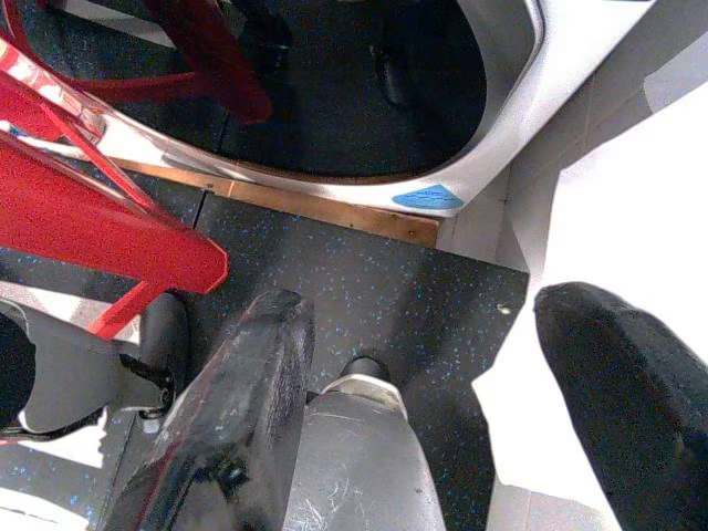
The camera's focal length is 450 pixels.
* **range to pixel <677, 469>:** 60 mm.
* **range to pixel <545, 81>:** 319 mm.
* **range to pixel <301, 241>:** 658 mm.
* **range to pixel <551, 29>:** 261 mm.
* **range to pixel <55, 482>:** 616 mm.
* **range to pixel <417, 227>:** 727 mm.
